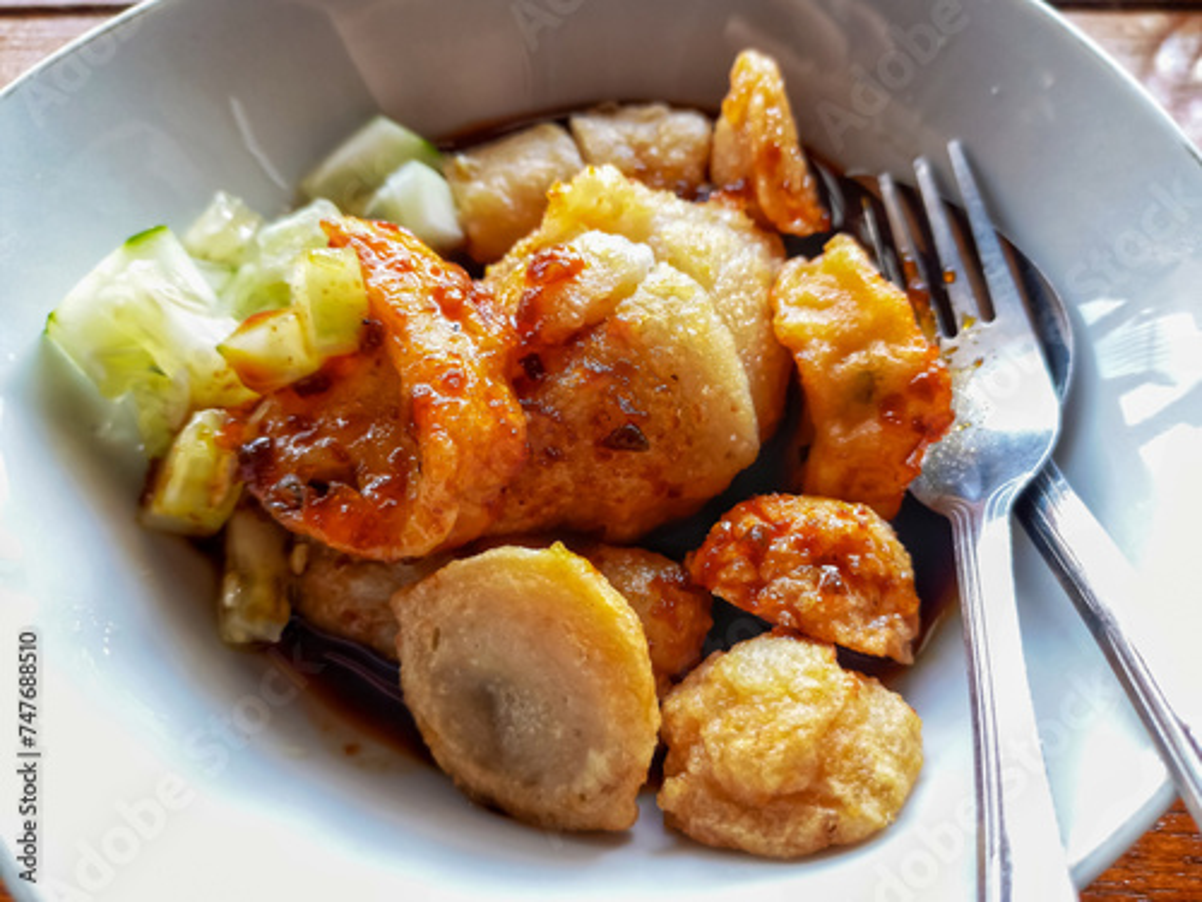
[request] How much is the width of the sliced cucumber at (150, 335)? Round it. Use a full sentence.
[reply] Width-wise, the sliced cucumber at (150, 335) comes in at 3 cm.
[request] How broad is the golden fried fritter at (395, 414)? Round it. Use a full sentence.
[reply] The span of the golden fried fritter at (395, 414) from edge to edge is 6 cm.
